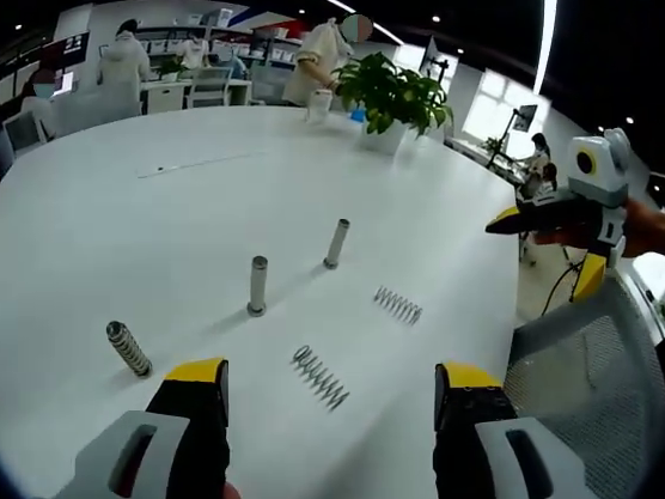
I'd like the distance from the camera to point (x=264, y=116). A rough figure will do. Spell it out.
Eighty-seven centimetres.

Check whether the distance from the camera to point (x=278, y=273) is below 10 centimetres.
No.

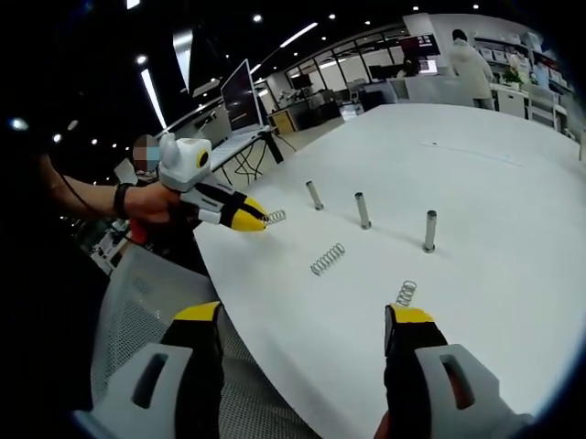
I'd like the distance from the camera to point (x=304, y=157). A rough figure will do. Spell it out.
Sixty-four centimetres.

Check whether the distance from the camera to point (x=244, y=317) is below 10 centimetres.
No.

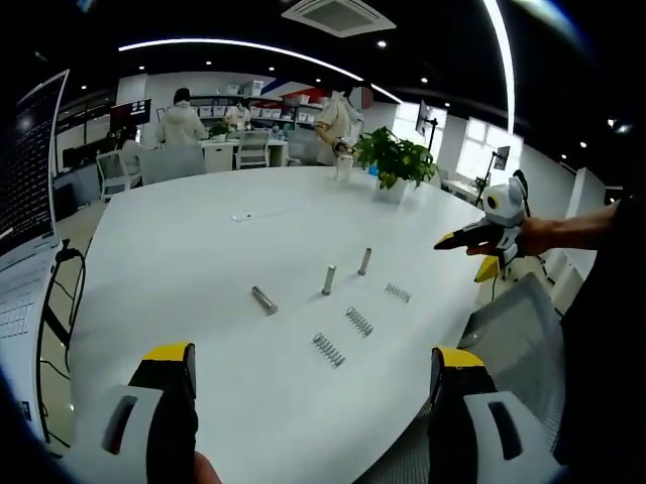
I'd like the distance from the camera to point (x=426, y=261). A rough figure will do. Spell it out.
Fifty-two centimetres.

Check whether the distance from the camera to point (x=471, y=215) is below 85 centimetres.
No.

